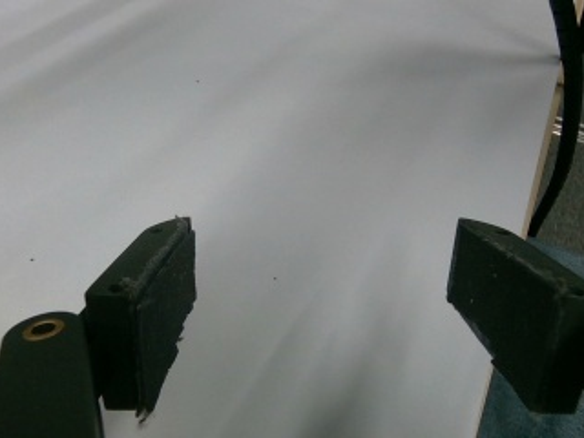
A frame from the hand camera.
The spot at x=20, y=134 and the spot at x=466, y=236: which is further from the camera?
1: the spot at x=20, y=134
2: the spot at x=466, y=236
1: the spot at x=20, y=134
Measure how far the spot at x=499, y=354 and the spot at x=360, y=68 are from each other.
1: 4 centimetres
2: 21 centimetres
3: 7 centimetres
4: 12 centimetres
2: 21 centimetres
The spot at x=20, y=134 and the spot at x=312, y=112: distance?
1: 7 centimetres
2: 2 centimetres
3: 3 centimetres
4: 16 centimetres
4: 16 centimetres
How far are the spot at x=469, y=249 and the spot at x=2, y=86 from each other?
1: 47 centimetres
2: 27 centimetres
2: 27 centimetres
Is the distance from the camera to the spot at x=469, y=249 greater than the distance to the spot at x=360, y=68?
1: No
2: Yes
1: No
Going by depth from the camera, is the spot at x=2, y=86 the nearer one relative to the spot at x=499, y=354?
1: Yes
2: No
2: No
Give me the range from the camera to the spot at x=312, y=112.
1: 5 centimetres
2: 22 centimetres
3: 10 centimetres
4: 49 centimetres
2: 22 centimetres
